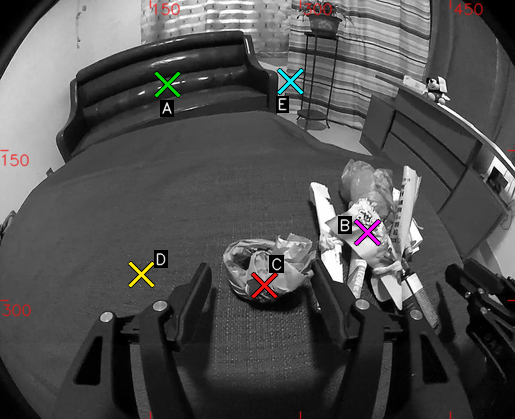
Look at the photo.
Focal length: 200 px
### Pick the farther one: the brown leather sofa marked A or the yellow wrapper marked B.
brown leather sofa

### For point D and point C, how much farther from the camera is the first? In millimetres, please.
32

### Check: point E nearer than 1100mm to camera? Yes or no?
No.

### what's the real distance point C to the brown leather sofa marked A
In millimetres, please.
1905

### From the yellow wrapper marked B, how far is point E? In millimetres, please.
2120

